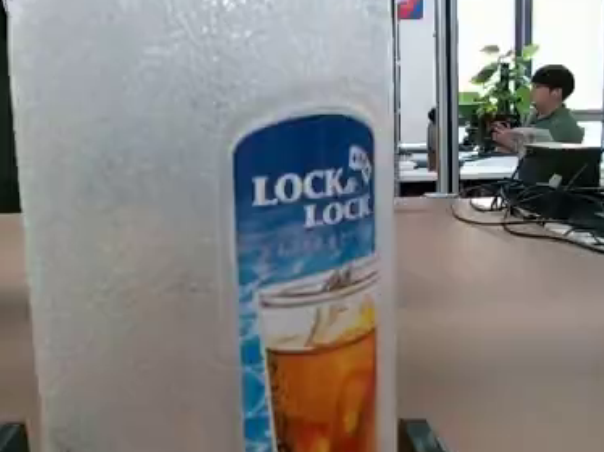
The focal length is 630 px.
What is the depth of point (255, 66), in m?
0.115
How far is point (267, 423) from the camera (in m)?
0.124
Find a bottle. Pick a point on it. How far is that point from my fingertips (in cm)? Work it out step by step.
Where the fingertips would meet: pixel (219, 426), depth ≈ 15.6 cm
Bottle: pixel (204, 34), depth ≈ 11.3 cm
Ahead = object depth - fingertip depth = 11.3 - 15.6 = -4.3 cm
Right of the fingertips ≈ 0.0 cm
Down from the fingertips ≈ -8.6 cm
Straight-line distance = √(ahead² + right² + down²) = √((-4.3)² + 0.0² + (-8.6)²) = 9.6 cm
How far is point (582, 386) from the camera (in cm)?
39.9
